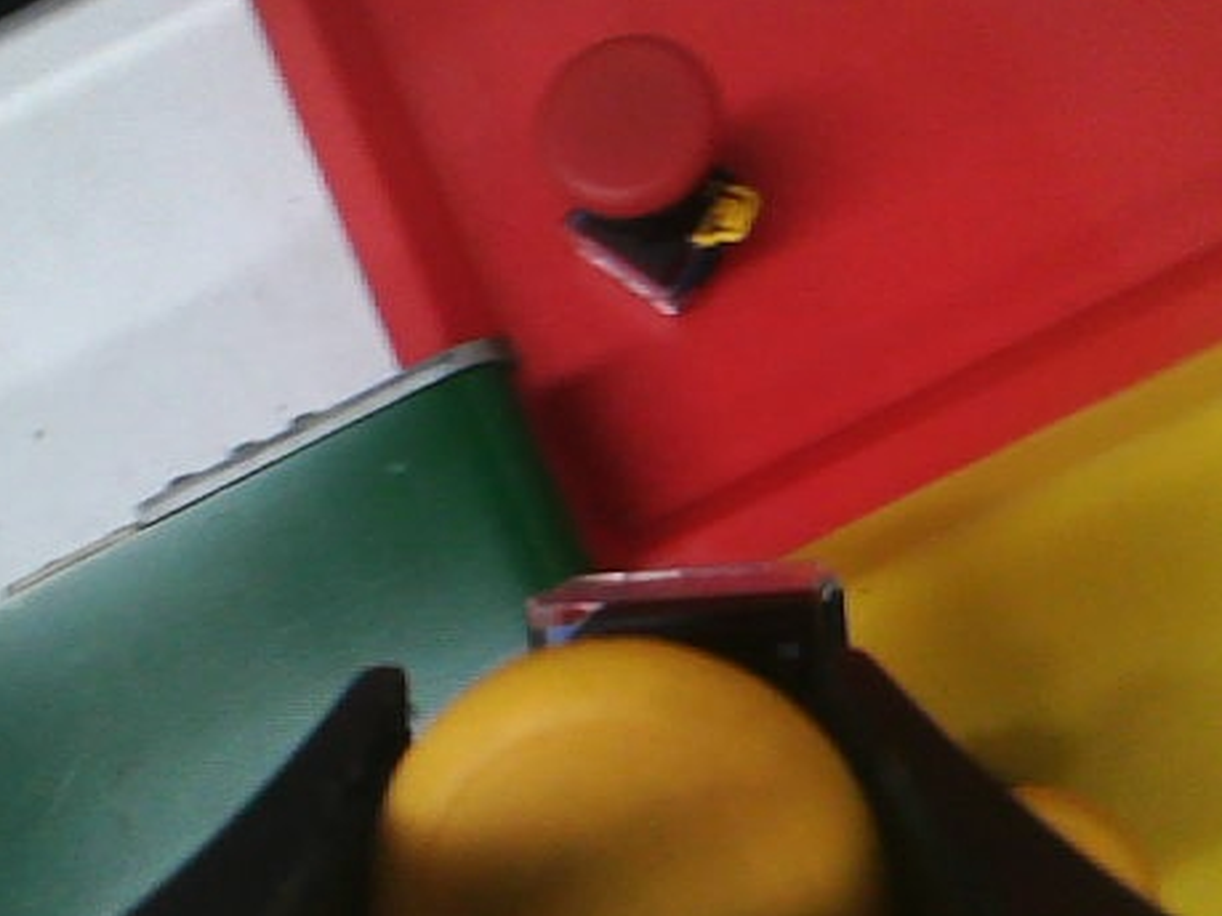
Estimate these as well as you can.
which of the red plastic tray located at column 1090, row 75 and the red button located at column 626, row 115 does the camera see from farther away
The red plastic tray is deeper.
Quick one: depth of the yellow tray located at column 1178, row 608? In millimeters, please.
Roughly 303 mm from the viewpoint.
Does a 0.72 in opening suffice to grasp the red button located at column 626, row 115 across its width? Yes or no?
no
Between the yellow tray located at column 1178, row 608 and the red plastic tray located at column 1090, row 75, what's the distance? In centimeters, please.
My estimate is 13.2 cm.
